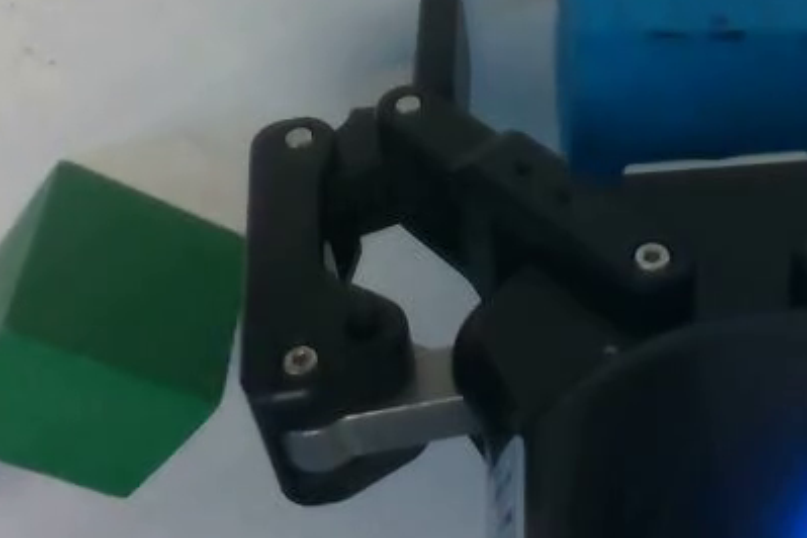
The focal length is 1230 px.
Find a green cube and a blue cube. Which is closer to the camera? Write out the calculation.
Green cube: pixel (98, 328), depth ≈ 26.5 cm
Blue cube: pixel (714, 35), depth ≈ 20.3 cm
Compare the depths: 20.3 < 26.5
Closer to the camera: blue cube
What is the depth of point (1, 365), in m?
0.258
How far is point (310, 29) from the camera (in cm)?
26.3
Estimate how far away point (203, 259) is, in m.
0.294
